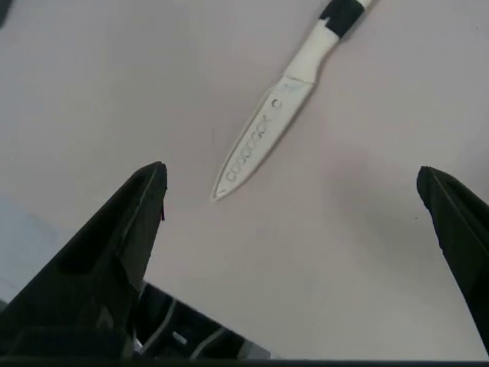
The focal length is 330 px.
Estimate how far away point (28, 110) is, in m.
0.33
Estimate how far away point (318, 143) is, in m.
0.27
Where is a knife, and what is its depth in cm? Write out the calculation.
Pixel: (276, 112)
Edges: (273, 86), (303, 106)
Size in pixels = √((303 - 273)² + (106 - 86)²) = 36 px
Actual size ≈ 3.0 cm
Depth = focal length · actual size / size in pixels = 330 · 3.0 / 36 = 27.5 cm
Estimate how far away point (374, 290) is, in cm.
25.5
